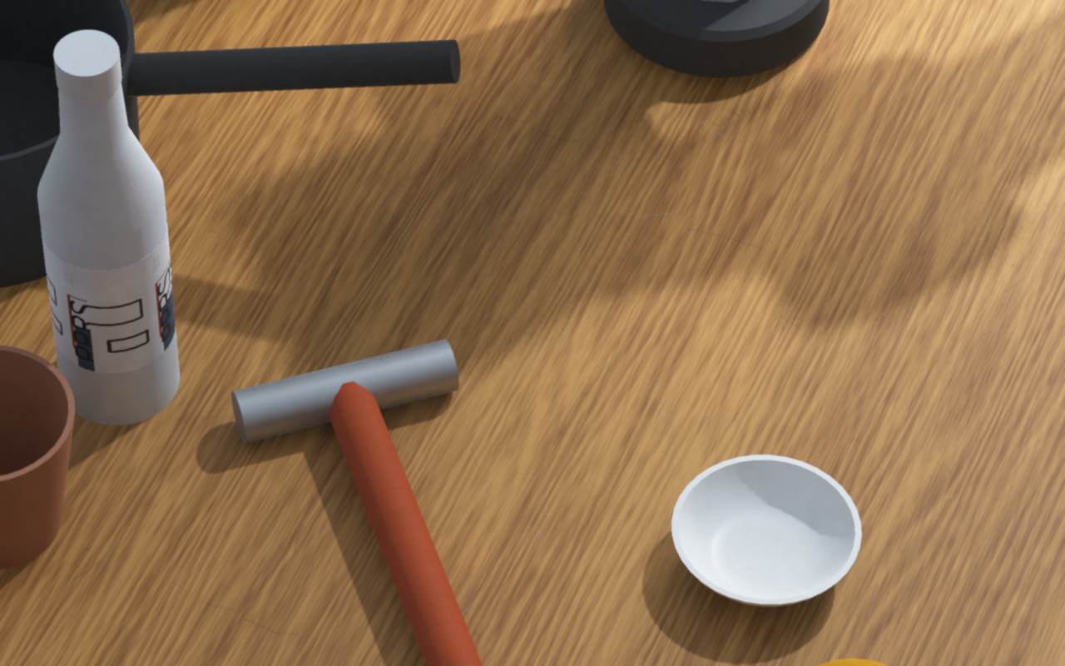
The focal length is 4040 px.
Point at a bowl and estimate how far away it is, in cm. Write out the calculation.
Pixel: (766, 529)
Edges: (672, 531), (860, 531)
Size in the image = 860 - 672 = 188 px
Physical size ≈ 9.0 cm
Depth = focal length · physical size / size in the image = 4040 · 9.0 / 188 = 193.4 cm
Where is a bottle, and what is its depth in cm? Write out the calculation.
Pixel: (106, 246)
Edges: (41, 234), (166, 220)
Size in the image = √((166 - 41)² + (234 - 220)²) = 126 px
Physical size ≈ 5.9 cm
Depth = focal length · physical size / size in the image = 4040 · 5.9 / 126 = 189.2 cm
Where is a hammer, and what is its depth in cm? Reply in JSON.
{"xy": [377, 471], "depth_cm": 195.4}
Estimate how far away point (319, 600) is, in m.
1.93
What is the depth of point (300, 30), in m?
2.19
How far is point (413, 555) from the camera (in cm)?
192.1
